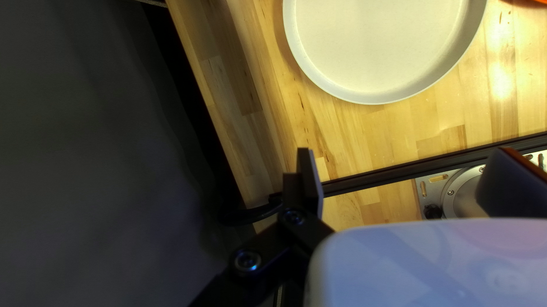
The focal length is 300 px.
[request] What's the distance between the point at 89,107 and the white plate @ 376,46? Tell me briefly.
[reply] 0.390 m or so.
[request] What's the distance between the point at 80,269 and the point at 225,278? Tell me briefly.
[reply] 0.315 m or so.
[request] What's the distance between the point at 18,16 and the point at 373,294? Tell me briefly.
[reply] 0.438 m or so.
[request] What's the distance between the point at 187,199 and the point at 250,292? Tell me briefly.
[reply] 0.490 m or so.
[request] Please report the distance between the lens and the point at 250,292. Tell me briefly.
[reply] Close to 0.089 m.
[request] Does the camera see the point at 18,16 from a shorter distance than the white plate @ 376,46?
[reply] Yep
[request] Tell me the distance from the camera to the point at 187,199. Tell me briefly.
[reply] 0.555 m or so.
[request] Is the point at 80,269 nearer the camera than the point at 89,107, or is it the reverse? Tell me briefly.
[reply] The point at 80,269 is closer.
